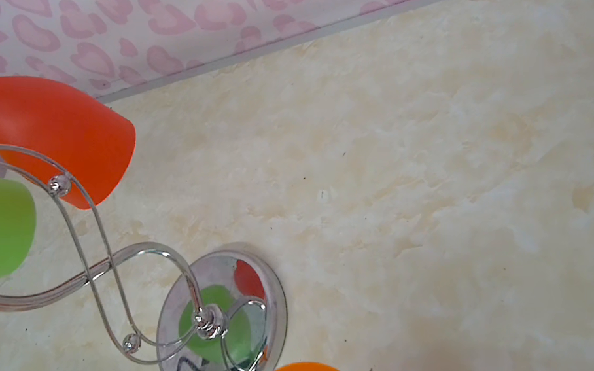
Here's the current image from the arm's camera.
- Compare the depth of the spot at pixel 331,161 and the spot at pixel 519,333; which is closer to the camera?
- the spot at pixel 519,333
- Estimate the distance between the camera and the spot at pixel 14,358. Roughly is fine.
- 56 cm
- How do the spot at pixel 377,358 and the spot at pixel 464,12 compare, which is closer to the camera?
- the spot at pixel 377,358
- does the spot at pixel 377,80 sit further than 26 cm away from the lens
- yes
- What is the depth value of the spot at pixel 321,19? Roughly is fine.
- 59 cm
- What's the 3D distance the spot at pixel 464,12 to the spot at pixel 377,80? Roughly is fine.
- 11 cm
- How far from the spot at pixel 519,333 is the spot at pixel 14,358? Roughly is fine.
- 60 cm
